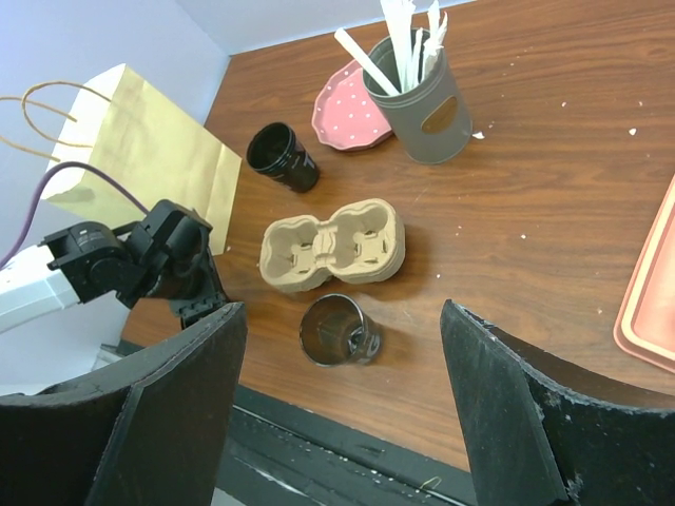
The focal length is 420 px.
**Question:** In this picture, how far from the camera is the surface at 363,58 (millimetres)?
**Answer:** It's about 521 millimetres away.

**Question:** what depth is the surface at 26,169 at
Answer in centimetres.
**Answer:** The camera is 70.1 centimetres from the surface at 26,169.

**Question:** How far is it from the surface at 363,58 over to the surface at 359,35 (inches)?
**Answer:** Just about 13.2 inches.

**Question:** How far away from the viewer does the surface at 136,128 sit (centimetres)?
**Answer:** Around 63.3 centimetres.

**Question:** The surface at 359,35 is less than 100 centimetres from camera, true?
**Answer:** yep

